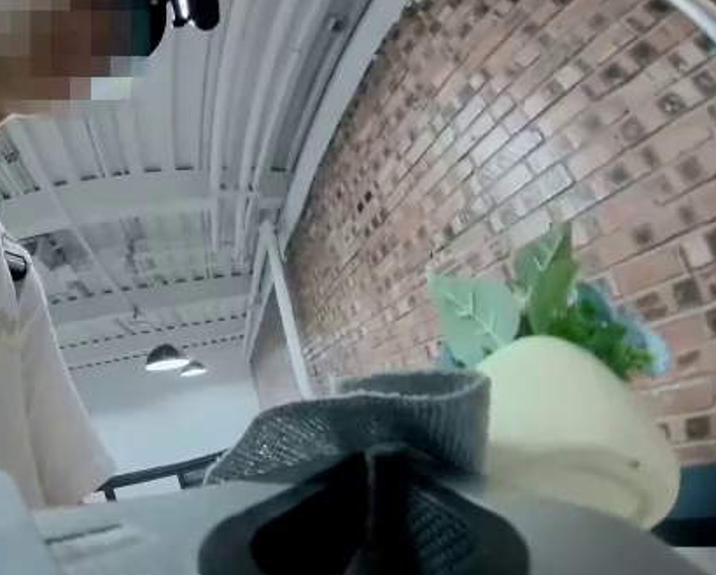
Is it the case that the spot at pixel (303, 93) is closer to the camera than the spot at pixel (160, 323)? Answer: yes
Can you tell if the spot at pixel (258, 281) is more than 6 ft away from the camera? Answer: yes
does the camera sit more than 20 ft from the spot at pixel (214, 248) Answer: no
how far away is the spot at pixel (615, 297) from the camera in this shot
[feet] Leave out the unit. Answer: 1.2
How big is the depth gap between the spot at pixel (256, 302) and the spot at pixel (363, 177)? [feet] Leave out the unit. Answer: 7.8
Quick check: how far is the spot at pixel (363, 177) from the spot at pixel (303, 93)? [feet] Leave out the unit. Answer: 3.6
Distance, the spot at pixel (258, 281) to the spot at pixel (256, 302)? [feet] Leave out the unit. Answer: 2.2
